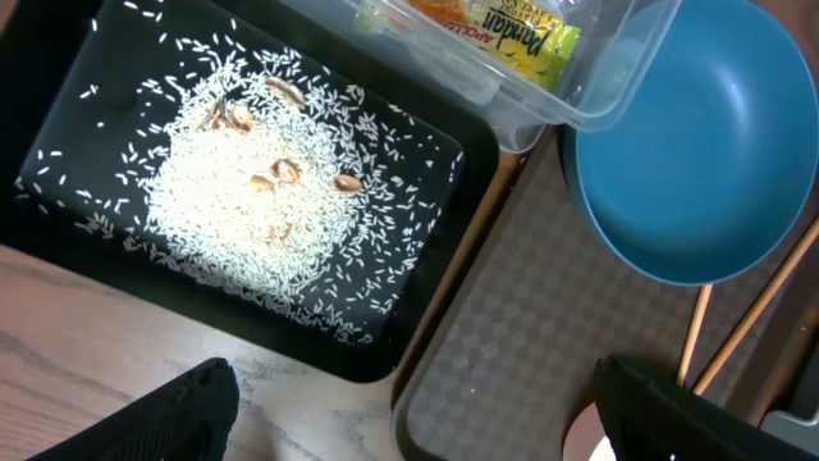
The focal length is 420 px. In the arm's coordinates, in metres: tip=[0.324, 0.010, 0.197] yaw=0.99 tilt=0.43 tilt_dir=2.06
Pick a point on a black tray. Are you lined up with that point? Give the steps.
Black tray: at (399, 316)
Where the gripper would land: (347, 256)
Offset right in the image ~ 0.037 m
Offset up in the image ~ -0.044 m
Image right, in the arm's axes = (cos(yaw), sin(yaw)) = (cos(0.99), sin(0.99)) = (0.549, 0.836)
Image up, in the arm's axes = (-sin(yaw), cos(yaw)) = (-0.836, 0.549)
Move = offset right * image right + offset up * image up = 0.037 * (0.549, 0.836) + (-0.044) * (-0.836, 0.549) = (0.057, 0.007) m
New position = tip + move = (0.324, 0.010) + (0.057, 0.007) = (0.381, 0.017) m
Distance to move = sqrt(0.057**2 + 0.007**2) = 0.057 m
Lined up (within 0.02 m)? 0.057 >= 0.02, so no
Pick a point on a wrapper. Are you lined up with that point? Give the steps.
Wrapper: at (498, 19)
Where the gripper would land: (347, 256)
Offset right in the image ~ 0.092 m
Offset up in the image ~ 0.155 m
Image right, in the arm's axes = (cos(yaw), sin(yaw)) = (cos(0.99), sin(0.99)) = (0.549, 0.836)
Image up, in the arm's axes = (-sin(yaw), cos(yaw)) = (-0.836, 0.549)
Move = offset right * image right + offset up * image up = 0.092 * (0.549, 0.836) + 0.155 * (-0.836, 0.549) = (-0.079, 0.162) m
New position = tip + move = (0.324, 0.010) + (-0.079, 0.162) = (0.245, 0.172) m
Distance to move = sqrt((-0.079)**2 + 0.162**2) = 0.180 m
Lined up (within 0.02 m)? 0.180 >= 0.02, so no
